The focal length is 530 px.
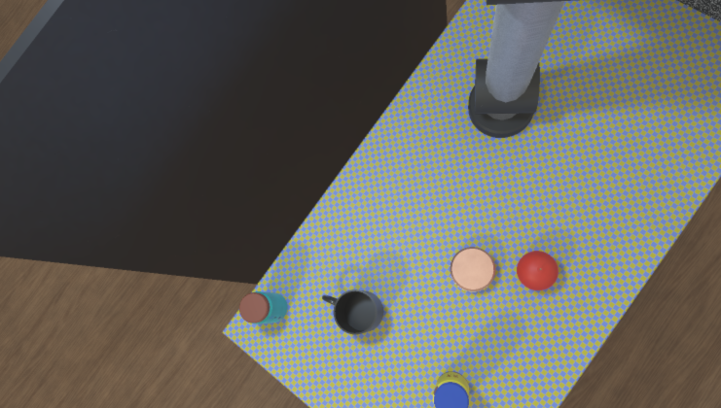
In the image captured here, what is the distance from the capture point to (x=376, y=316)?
3.158 ft

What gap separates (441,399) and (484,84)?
546 millimetres

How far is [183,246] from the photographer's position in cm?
123.3

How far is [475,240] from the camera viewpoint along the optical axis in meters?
1.043

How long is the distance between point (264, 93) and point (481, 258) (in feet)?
1.869

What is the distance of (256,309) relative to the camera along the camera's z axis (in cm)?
97.6

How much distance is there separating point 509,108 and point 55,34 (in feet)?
2.342

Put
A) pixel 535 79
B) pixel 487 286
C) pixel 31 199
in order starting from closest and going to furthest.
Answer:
pixel 31 199 < pixel 535 79 < pixel 487 286

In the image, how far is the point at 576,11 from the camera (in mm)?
1093

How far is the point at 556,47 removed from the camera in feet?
3.565

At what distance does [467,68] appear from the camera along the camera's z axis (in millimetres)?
1113

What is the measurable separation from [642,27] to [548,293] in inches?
22.36

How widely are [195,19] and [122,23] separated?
0.445 feet

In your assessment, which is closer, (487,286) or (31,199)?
(31,199)

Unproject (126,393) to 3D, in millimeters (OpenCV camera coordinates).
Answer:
(-892, 725, 2002)

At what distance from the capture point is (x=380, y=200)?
1.093 m

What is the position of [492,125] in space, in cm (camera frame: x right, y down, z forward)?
(26.1, -15.4, 104.4)

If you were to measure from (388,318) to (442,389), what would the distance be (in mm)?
211

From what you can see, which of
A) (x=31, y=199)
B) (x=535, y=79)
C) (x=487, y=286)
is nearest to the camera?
(x=31, y=199)

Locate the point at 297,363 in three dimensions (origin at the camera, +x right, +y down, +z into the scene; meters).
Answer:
(-0.127, 0.323, 1.060)

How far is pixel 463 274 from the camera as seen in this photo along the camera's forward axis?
1000 mm
